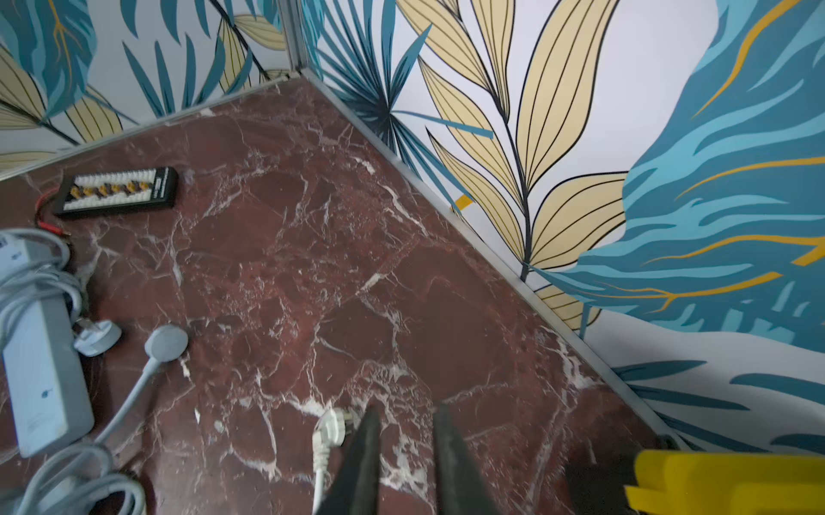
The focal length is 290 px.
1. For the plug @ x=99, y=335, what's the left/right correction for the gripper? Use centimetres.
left by 35.0
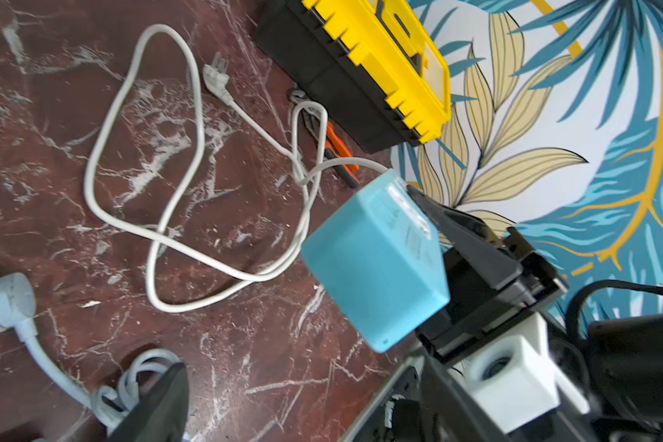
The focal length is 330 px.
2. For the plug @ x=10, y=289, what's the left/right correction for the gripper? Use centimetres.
left by 22.2
